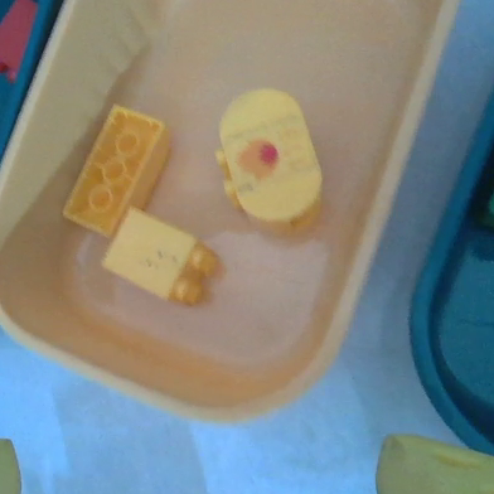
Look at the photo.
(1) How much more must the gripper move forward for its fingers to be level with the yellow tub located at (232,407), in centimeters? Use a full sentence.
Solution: Depth-wise, along the approach, the yellow tub located at (232,407) lies in front of the fingers by 7.1 cm.
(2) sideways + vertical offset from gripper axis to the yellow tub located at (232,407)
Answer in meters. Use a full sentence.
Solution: To center the yellow tub located at (232,407) on the tool axis, the gripper moves 0.014 m to the right and 0.048 m down.
